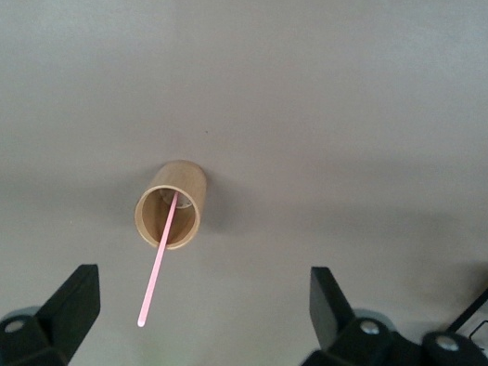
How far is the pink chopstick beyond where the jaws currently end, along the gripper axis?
0.188 meters

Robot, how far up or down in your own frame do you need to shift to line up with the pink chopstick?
Down by 0.142 meters

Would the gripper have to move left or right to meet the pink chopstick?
Left

